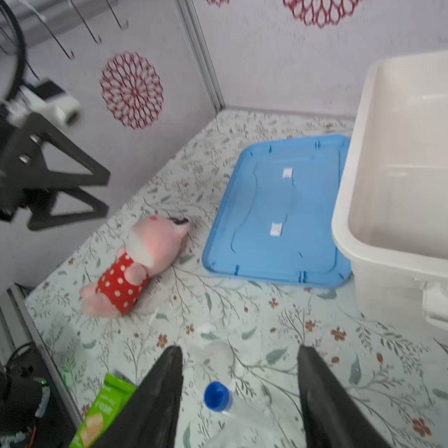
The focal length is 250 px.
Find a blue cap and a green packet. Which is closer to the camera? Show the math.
Blue cap: pixel (216, 397), depth ≈ 17.0 cm
Green packet: pixel (117, 391), depth ≈ 34.1 cm
Comparison: 17.0 < 34.1
Closer to the camera: blue cap
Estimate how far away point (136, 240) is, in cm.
41.6
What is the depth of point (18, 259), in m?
0.571
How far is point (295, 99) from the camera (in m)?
0.684
